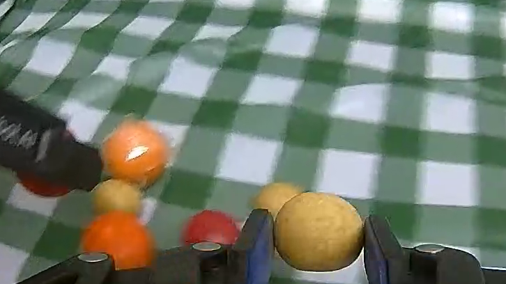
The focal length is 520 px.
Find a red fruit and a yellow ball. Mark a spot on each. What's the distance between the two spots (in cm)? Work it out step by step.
Red fruit: pixel (210, 225), depth ≈ 26.2 cm
Yellow ball: pixel (318, 231), depth ≈ 13.3 cm
Offset in the image plane ≈ 6.4 cm
Depth offset = 26.2 − 13.3 = 12.9 cm
Total distance = √(offset in the image plane² + depth offset²) = √(6.4² + 12.9²) = 14.4 cm
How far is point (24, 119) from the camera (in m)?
0.108
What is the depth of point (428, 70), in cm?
38.3
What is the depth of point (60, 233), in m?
0.266
